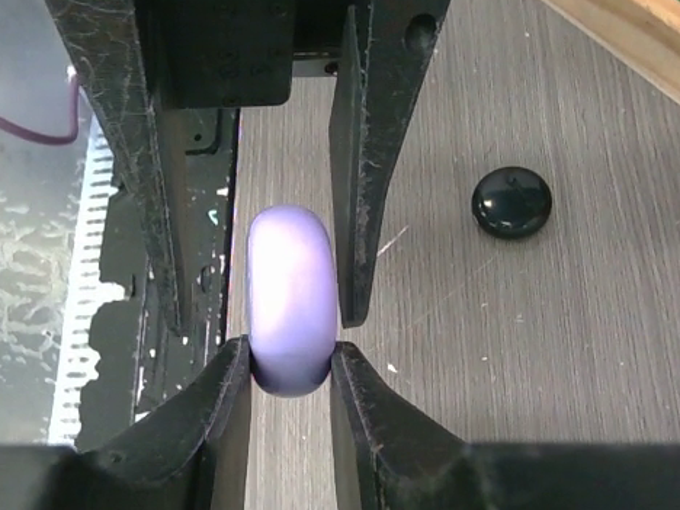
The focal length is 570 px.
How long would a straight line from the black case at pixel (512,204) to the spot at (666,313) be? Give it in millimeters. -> 111 millimeters
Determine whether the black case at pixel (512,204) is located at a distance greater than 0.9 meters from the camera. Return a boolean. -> false
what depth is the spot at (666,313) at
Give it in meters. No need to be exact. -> 0.35 meters
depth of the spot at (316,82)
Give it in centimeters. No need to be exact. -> 45 centimeters
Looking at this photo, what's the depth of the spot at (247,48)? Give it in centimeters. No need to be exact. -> 16 centimeters
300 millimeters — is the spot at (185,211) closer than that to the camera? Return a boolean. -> true
